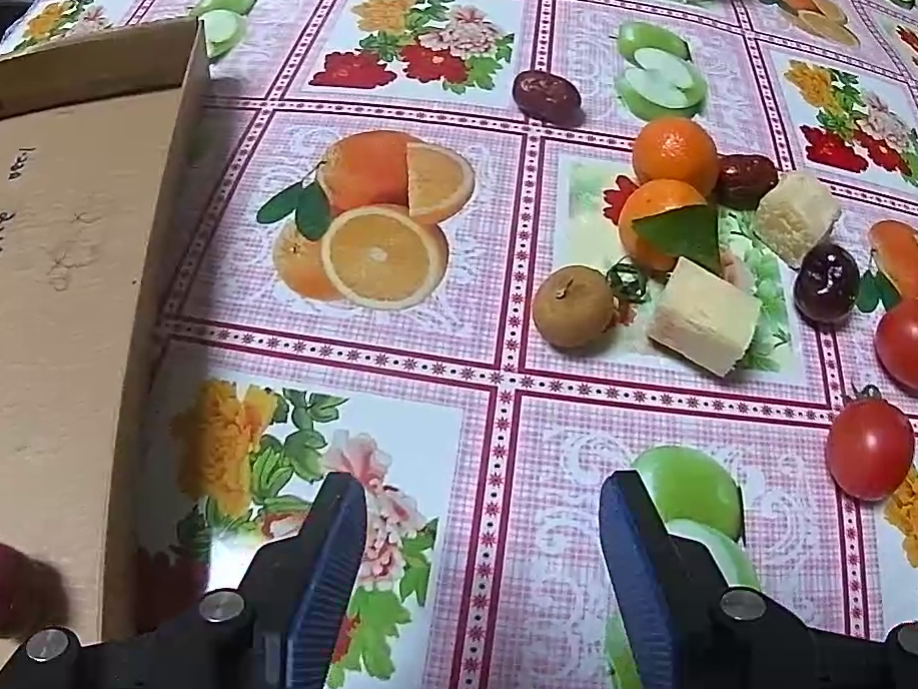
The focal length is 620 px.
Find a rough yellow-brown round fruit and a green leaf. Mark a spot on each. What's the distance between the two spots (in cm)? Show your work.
Rough yellow-brown round fruit: pixel (575, 309), depth ≈ 19.4 cm
Green leaf: pixel (687, 232), depth ≈ 20.1 cm
Offset in the image plane ≈ 4.8 cm
Depth offset = 20.1 − 19.4 = 0.7 cm
Total distance = √(offset in the image plane² + depth offset²) = √(4.8² + 0.7²) = 4.9 cm
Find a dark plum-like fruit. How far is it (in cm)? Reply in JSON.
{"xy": [825, 278], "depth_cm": 20.6}
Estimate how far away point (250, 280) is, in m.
0.216
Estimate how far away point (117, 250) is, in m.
0.213
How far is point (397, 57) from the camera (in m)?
0.288
